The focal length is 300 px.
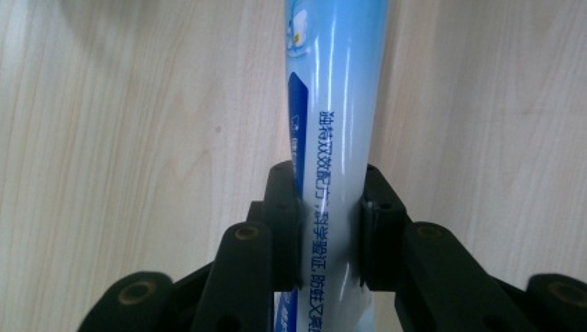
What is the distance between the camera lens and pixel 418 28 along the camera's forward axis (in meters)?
0.163

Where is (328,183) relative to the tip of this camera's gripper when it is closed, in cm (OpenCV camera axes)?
(0.0, -0.3, -3.1)

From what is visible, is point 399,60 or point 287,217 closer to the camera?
point 287,217

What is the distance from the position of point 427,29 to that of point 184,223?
175 millimetres

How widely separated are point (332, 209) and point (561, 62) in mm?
164

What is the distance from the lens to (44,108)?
180 mm

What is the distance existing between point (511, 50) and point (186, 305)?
192 millimetres

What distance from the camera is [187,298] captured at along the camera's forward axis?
0.211ft

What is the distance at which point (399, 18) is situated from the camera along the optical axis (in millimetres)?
163

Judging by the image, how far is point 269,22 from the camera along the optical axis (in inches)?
6.63

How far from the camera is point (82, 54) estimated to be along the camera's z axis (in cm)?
17.7

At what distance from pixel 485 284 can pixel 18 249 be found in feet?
0.803

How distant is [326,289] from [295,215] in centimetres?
2.5

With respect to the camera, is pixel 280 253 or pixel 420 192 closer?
pixel 280 253

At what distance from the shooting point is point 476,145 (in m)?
0.162

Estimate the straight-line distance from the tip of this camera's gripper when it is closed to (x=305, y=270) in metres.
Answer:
0.037

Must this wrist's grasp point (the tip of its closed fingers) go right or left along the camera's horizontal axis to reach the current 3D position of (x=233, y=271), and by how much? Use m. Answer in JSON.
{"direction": "left", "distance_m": 0.021}

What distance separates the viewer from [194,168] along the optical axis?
0.573 ft

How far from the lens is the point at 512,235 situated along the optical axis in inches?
6.40

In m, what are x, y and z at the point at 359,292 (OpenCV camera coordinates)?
(0.019, 0.037, 0.088)

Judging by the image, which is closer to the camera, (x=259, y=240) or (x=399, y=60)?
(x=259, y=240)

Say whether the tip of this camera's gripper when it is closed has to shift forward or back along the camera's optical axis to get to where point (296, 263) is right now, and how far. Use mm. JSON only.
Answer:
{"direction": "back", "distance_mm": 31}

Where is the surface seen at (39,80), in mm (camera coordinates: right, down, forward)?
(-153, -51, 179)

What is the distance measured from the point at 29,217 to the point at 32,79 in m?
0.084

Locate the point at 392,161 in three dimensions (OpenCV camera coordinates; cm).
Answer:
(5.5, -0.3, 16.6)
